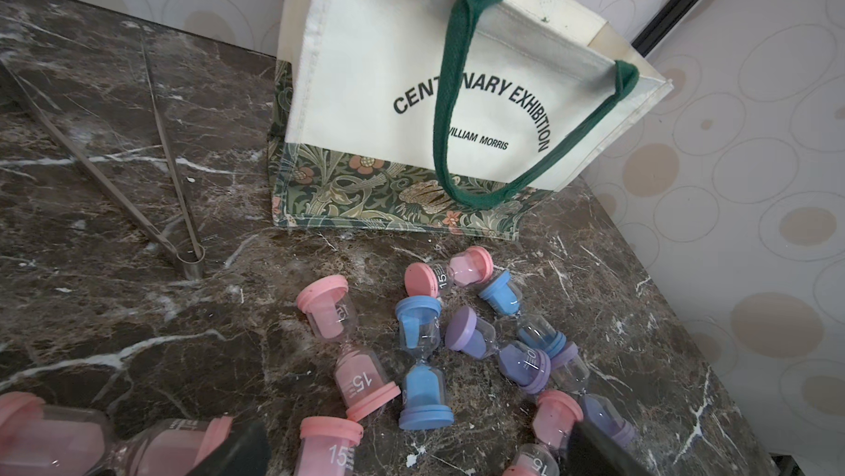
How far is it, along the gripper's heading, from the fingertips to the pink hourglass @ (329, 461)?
0.058 m
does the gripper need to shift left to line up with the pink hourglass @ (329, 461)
Yes
